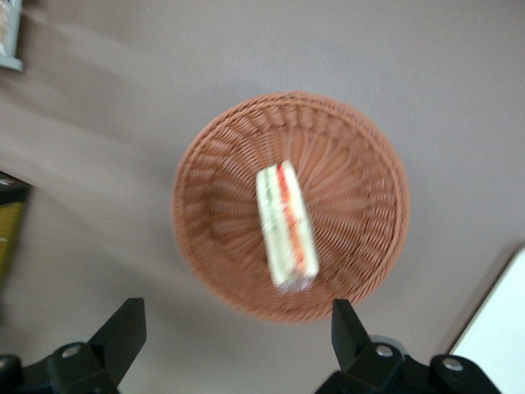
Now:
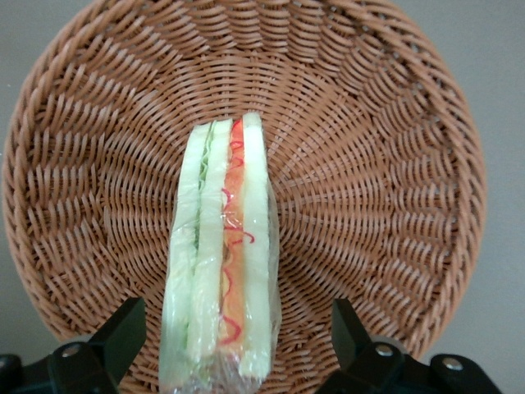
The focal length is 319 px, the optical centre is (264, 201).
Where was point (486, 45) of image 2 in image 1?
[402, 98]
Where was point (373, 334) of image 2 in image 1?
[368, 261]
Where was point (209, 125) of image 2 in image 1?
[265, 169]
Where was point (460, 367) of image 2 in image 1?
on the gripper
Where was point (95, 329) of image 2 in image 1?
[223, 284]
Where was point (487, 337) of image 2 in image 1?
[438, 256]
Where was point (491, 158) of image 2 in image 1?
[419, 156]
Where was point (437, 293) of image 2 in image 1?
[393, 233]
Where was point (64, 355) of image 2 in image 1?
on the gripper
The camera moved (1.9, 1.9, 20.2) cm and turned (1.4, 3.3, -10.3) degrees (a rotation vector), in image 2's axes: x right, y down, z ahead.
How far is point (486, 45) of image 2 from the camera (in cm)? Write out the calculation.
Same point in image 1: (402, 98)
Lens distortion: small
Corrected for the turn = (402, 98) rotated by (-1.4, -3.3, 10.3) degrees = (395, 133)
Disparity in x = 395 − 486 = -91 px
Pixels from centre = 395 − 264 = 131 px
Depth = (focal length × move right − pixels from centre × move ahead) / disparity = (319 × 1.9 − 131 × 20.2) / (-91) = (606.1 − 2646.2) / (-91) = -2040.1 / (-91) = 22.4 cm
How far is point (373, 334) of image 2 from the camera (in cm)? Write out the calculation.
Same point in image 1: (368, 261)
Lens distortion: small
Corrected for the turn = (368, 261) rotated by (-1.4, -3.3, 10.3) degrees = (336, 284)
Disparity in y = 284 − 334 = -50 px
Pixels from centre = 284 − 201 = 83 px
Depth = (focal length × move down − pixels from centre × move ahead) / disparity = (319 × 1.9 − 83 × 20.2) / (-50) = (606.1 − 1676.6) / (-50) = -1070.5 / (-50) = 21.4 cm
